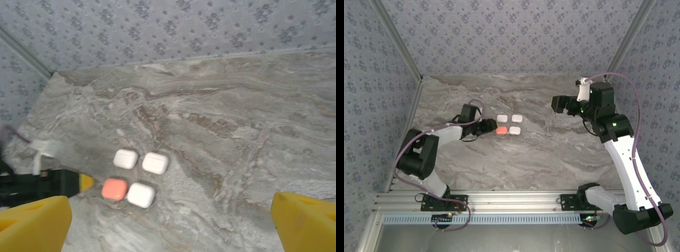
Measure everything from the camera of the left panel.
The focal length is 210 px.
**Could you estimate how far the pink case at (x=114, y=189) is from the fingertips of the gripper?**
Something like 396 millimetres.

